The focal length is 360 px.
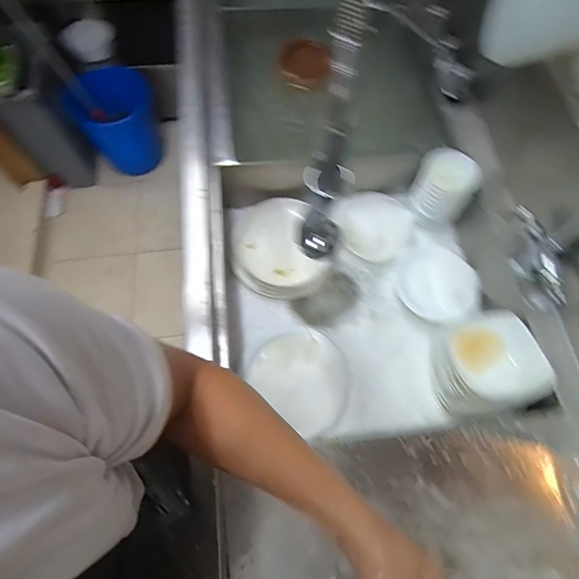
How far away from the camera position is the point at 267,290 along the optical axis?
0.822m

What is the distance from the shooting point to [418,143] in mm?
828

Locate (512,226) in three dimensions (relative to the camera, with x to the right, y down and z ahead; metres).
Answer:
(0.460, -0.129, 0.746)

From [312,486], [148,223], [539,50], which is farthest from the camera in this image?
[148,223]

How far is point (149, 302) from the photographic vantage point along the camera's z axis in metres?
1.635

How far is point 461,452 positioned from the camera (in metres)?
0.590

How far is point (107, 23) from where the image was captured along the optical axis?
1.415 meters

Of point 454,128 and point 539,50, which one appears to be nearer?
point 539,50

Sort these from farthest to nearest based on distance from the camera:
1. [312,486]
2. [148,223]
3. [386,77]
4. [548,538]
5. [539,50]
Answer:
[148,223] > [386,77] > [539,50] > [548,538] > [312,486]

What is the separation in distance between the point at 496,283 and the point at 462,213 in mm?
179

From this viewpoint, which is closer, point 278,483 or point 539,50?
point 278,483

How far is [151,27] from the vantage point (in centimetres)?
145.8

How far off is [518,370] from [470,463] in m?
0.179

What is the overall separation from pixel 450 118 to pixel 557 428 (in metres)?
0.674

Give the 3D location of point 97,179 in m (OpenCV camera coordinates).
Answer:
(-0.880, -0.502, 1.661)

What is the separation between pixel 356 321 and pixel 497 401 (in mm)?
303

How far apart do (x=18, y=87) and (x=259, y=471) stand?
1.453 meters

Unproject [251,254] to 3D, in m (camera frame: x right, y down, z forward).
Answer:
(-0.090, -0.083, 0.855)

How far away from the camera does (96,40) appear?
4.802ft

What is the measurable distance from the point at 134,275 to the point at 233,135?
0.992 metres

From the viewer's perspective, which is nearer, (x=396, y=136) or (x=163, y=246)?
(x=396, y=136)

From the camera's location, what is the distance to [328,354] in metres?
0.765

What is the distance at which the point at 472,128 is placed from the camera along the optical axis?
816 mm
